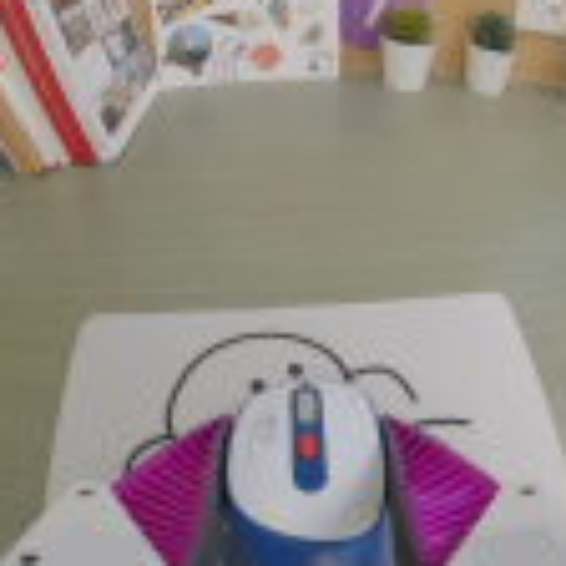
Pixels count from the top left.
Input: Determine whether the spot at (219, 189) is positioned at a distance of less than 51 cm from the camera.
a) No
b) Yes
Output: b) Yes
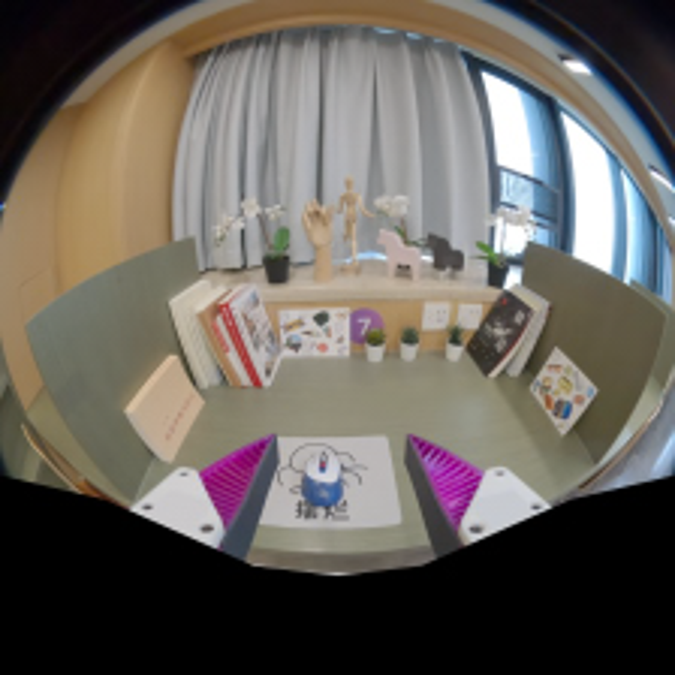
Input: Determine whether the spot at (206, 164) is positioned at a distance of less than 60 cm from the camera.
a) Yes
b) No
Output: b) No
